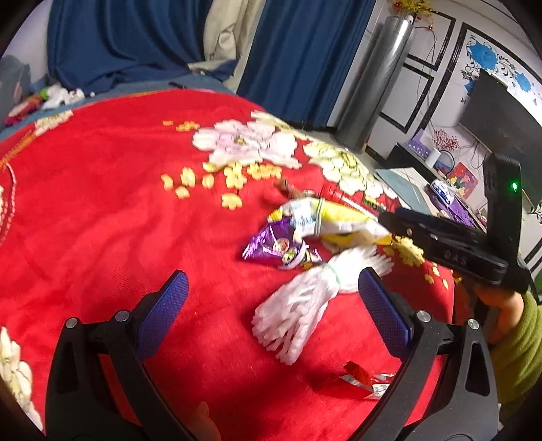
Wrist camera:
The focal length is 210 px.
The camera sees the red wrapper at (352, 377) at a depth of 9.3cm.
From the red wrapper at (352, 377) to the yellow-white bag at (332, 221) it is 12.8cm.
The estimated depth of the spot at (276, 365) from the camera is 10.8cm.
